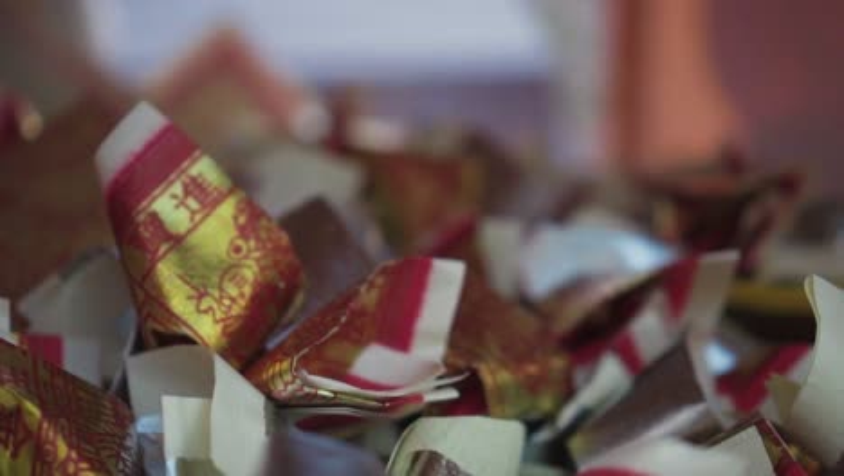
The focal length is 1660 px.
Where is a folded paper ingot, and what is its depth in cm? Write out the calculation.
Pixel: (193, 242)
Opposite edges: (121, 123), (258, 348)
Size in the image = sqrt((258 - 121)^2 + (348 - 123)^2) = 263 px
Physical size: about 7.5 cm
Distance = focal length * physical size / size in the image = 1660 * 7.5 / 263 = 47.3 cm
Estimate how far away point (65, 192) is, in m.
0.62
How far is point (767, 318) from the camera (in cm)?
59.5
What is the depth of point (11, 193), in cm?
60.2
